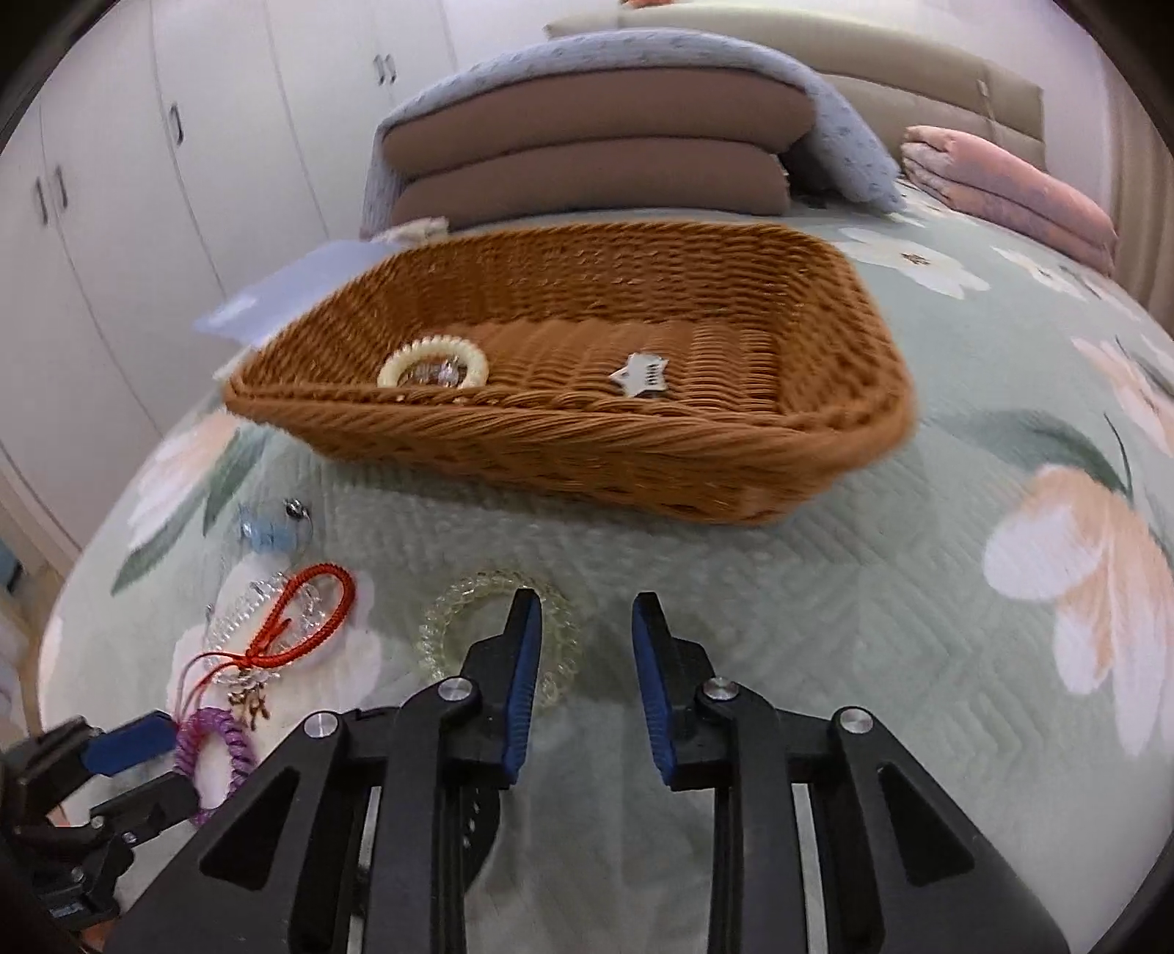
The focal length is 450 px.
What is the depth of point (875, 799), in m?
0.04
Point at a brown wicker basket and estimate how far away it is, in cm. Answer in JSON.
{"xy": [789, 379], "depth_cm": 17.5}
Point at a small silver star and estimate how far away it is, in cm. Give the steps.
Pixel: (642, 376)
Opposite edges: (610, 375), (664, 375)
Span in pixels = 664 − 610 = 54 px
Physical span ≈ 2.2 cm
Distance from the camera = focal length × physical span / span in pixels = 450 × 2.2 / 54 = 18.3 cm
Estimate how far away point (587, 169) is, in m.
0.49
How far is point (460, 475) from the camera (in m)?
0.18
